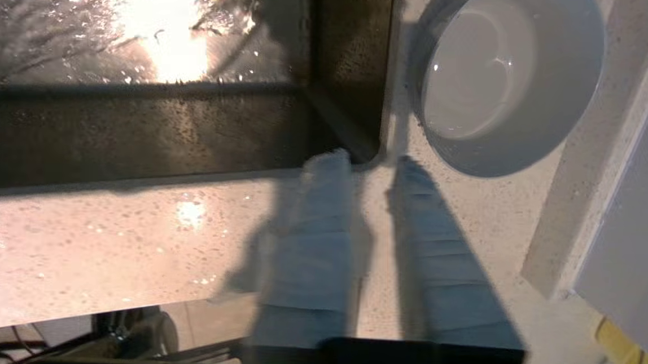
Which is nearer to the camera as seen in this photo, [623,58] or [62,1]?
[623,58]

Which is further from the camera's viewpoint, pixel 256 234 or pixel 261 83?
pixel 261 83

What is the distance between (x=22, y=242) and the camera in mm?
238

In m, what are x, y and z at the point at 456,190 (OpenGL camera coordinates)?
(0.113, -0.007, -0.306)

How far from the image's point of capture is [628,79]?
260 millimetres

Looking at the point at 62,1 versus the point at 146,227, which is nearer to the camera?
the point at 146,227

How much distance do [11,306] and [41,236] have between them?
6.2 cm

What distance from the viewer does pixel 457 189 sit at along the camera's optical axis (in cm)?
30.5

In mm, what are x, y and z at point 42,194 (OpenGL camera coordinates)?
(-179, -8, -234)

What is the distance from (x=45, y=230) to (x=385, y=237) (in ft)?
0.788

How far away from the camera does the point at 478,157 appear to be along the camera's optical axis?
0.830ft

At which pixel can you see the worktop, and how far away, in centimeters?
[113, 248], 25.3 centimeters

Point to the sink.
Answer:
[141,124]

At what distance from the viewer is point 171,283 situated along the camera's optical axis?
273 mm

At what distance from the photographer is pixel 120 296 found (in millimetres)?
269

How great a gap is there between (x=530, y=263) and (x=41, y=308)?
406 millimetres

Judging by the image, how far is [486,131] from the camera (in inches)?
10.51

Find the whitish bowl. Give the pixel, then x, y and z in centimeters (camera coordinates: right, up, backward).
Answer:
(508,74), at (13.4, 7.9, -26.1)

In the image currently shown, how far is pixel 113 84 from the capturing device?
0.409 metres

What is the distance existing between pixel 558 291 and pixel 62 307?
1.320ft
